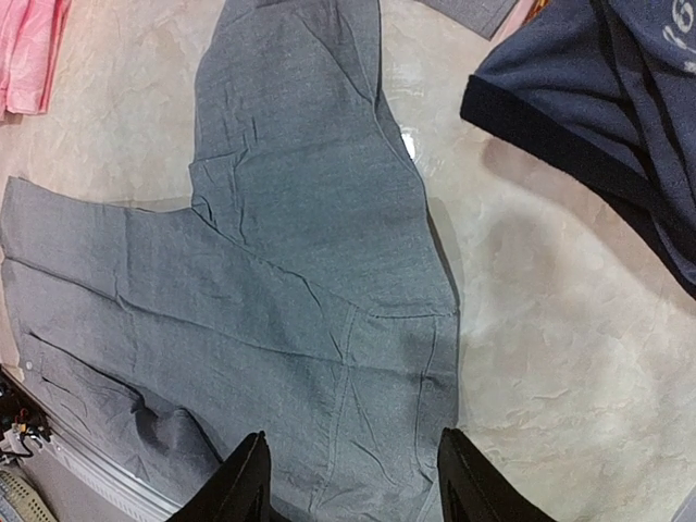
> How far is the spot at pixel (417, 182) from where the picture was taken? I need it in inches. Number only.
8.9
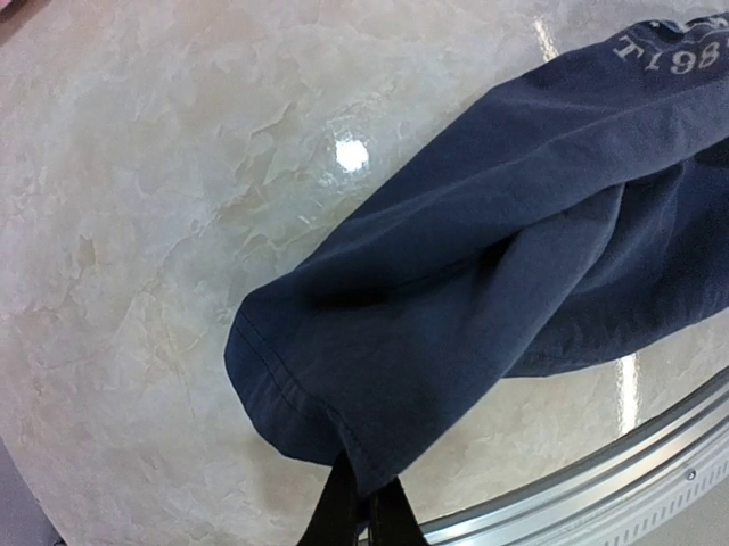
> How far is the spot at pixel (201, 42) from where the picture was taken? I need it in inches. Number only.
7.2
